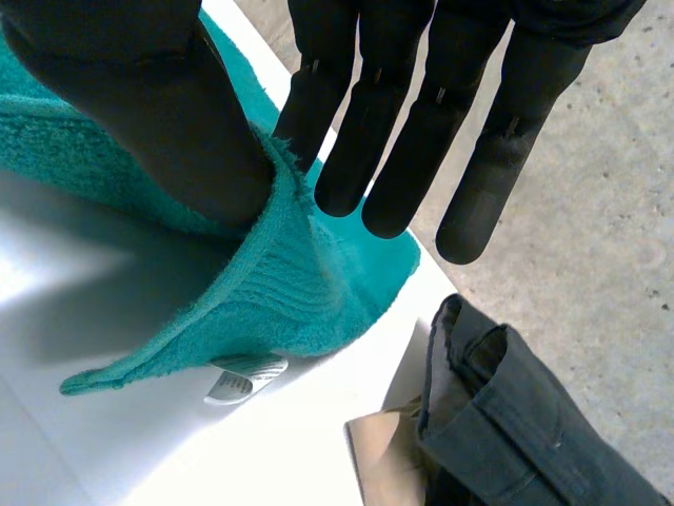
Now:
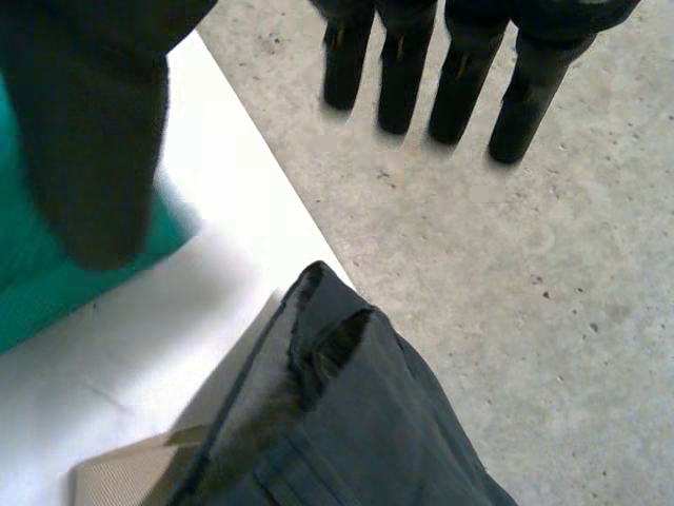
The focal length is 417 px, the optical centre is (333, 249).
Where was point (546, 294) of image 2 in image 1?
[665, 306]
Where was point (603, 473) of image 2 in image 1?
out of view
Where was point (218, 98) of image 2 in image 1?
hidden
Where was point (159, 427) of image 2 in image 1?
[375, 408]
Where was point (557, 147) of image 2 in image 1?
[655, 169]
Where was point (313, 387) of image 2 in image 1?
[474, 377]
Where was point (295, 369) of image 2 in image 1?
[456, 369]
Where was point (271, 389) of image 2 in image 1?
[446, 380]
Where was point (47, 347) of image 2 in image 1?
[316, 357]
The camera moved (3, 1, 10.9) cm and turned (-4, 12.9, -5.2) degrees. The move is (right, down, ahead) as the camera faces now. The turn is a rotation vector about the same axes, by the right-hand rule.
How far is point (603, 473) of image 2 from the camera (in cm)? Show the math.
Same point in image 1: out of view, so can't triangulate
Estimated depth: about 56.2 cm
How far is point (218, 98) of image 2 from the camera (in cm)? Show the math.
Same point in image 1: hidden, so can't triangulate
Estimated depth: about 44.5 cm
